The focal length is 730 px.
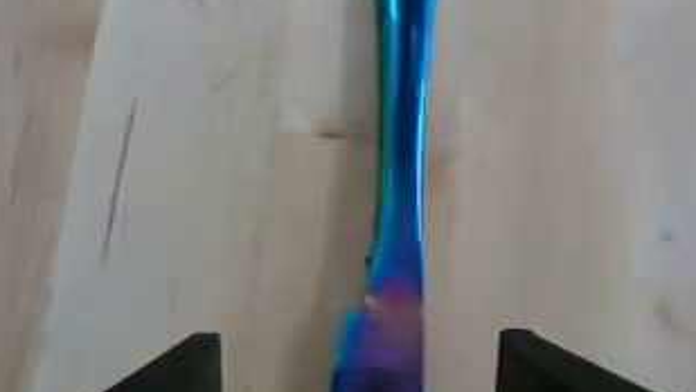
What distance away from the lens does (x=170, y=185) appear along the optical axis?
0.168m

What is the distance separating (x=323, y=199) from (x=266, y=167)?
15 mm

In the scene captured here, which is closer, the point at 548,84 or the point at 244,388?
the point at 244,388

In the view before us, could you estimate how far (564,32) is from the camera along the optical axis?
7.61 inches

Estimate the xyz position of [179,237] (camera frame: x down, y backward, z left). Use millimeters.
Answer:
(10, -165, 39)

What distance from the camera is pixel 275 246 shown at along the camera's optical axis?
0.549ft

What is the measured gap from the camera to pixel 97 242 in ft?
0.532

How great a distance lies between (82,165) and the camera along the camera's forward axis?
0.547ft

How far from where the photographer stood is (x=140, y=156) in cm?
16.9

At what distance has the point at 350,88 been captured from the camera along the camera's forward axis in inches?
7.13

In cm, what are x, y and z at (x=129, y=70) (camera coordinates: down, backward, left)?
(-3.0, -17.5, 5.2)

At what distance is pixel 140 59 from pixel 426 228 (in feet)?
0.261

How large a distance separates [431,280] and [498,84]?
0.175 ft

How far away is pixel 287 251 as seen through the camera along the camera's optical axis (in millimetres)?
167

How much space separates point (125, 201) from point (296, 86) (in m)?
0.049

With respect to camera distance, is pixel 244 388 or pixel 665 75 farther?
pixel 665 75
